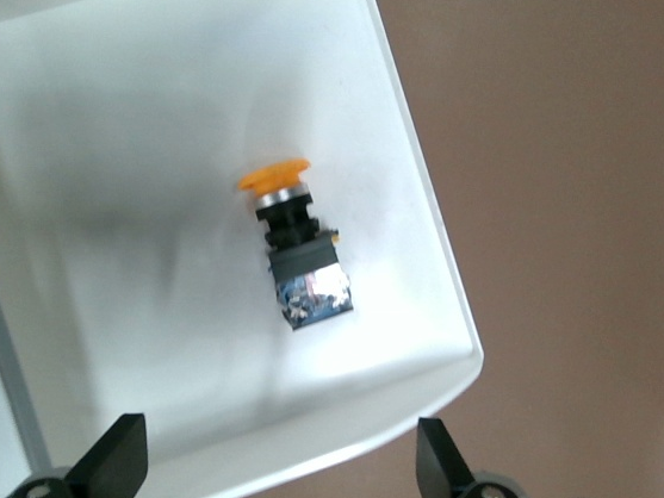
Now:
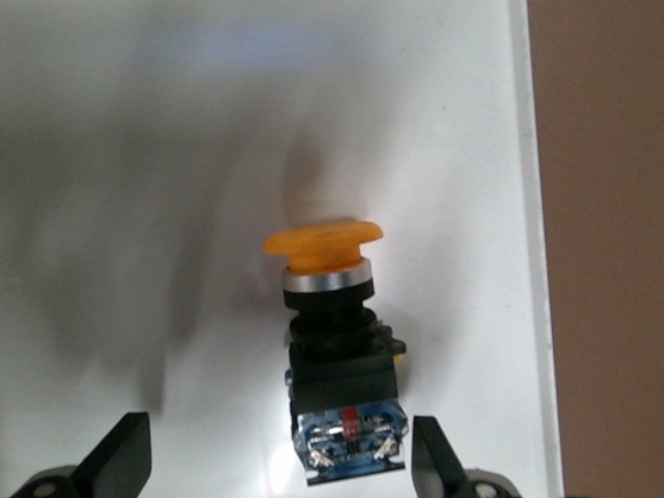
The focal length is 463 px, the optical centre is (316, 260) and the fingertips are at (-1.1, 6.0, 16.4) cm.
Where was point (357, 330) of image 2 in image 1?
[304, 224]
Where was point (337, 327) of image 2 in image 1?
[292, 224]
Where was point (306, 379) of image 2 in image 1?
[279, 261]
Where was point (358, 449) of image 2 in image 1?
[320, 301]
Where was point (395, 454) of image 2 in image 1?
[345, 301]
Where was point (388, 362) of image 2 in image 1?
[328, 242]
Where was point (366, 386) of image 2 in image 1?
[318, 259]
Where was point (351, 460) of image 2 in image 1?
[317, 309]
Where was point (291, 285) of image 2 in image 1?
[258, 204]
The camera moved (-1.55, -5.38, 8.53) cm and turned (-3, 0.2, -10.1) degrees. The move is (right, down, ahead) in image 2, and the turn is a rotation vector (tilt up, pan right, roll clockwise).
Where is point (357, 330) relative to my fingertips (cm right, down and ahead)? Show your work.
Same point in image 1: (304, 224)
Lens distortion: small
Without the rotation = (304, 224) rotated by (3, -0.2, 10.1) degrees = (311, 198)
Shift in y = 198 − 330 = -132 px
Pixels from centre = 198 − 260 = -62 px
Depth = (focal length × move down − pixels from centre × move ahead) / shift = (463 × (-5.38) − (-62) × 8.53) / (-132) = (-2490.94 − (-528.86)) / (-132) = -1962.08 / (-132) = 14.9 cm
Right of the camera = (x − centre x) × depth / focal length = (357 − 316) × 14.9 / 463 = 1.3 cm
Down from the camera = (y − centre y) × depth / focal length = (330 − 260) × 14.9 / 463 = 2.3 cm
From the fingertips = (right, down, depth) − fingertips = (1.3, 2.3, 14.9) − (-1.1, 6.0, 16.4) = (2.4, -3.7, -1.5) cm
Is that point where the fingertips would close? no
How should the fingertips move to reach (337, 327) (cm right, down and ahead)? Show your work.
Same point in image 1: (292, 224)
Lens distortion: small
Without the rotation = (292, 224) rotated by (3, -0.2, 10.1) degrees = (299, 196)
Shift in y = 196 − 327 = -131 px
Pixels from centre = 196 − 260 = -64 px
Depth = (focal length × move down − pixels from centre × move ahead) / shift = (463 × (-5.38) − (-64) × 8.53) / (-131) = (-2490.94 − (-545.92)) / (-131) = -1945.02 / (-131) = 14.8 cm
Right of the camera = (x − centre x) × depth / focal length = (337 − 316) × 14.8 / 463 = 0.7 cm
Down from the camera = (y − centre y) × depth / focal length = (327 − 260) × 14.8 / 463 = 2.1 cm
From the fingertips = (right, down, depth) − fingertips = (0.7, 2.1, 14.8) − (-1.1, 6.0, 16.4) = (1.8, -3.9, -1.6) cm
Is that point where the fingertips would close? no
